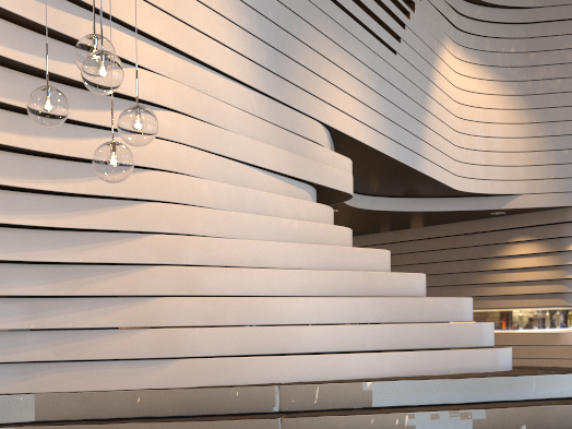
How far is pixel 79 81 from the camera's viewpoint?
4992 millimetres

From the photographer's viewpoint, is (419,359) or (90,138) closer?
(90,138)

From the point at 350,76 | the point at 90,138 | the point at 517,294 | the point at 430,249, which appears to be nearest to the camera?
the point at 90,138

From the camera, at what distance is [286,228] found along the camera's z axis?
654 cm

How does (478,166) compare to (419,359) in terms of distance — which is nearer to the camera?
(419,359)

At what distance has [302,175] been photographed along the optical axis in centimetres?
733

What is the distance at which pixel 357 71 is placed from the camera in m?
8.85

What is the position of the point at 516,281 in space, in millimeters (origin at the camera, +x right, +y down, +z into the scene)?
(3208, 949, 13755)

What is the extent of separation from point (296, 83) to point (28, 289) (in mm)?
3118

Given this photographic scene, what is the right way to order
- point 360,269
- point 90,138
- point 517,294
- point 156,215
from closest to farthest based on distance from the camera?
1. point 90,138
2. point 156,215
3. point 360,269
4. point 517,294

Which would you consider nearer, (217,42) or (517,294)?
(217,42)

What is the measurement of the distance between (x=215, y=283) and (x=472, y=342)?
2074 mm

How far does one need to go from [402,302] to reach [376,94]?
324cm

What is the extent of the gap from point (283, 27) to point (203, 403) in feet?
10.1

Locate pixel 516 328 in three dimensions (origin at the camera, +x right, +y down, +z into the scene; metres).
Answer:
(3.36, 1.67, 14.30)

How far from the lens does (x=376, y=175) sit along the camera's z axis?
10862mm

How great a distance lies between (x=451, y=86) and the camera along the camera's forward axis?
1216 cm

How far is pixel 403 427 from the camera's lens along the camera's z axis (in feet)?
18.8

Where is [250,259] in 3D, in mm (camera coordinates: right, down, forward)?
(-221, 279, 6020)

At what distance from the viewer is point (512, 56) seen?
13.0m

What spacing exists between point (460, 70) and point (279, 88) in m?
5.79

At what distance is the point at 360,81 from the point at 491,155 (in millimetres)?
4266

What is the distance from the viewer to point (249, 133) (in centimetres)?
665
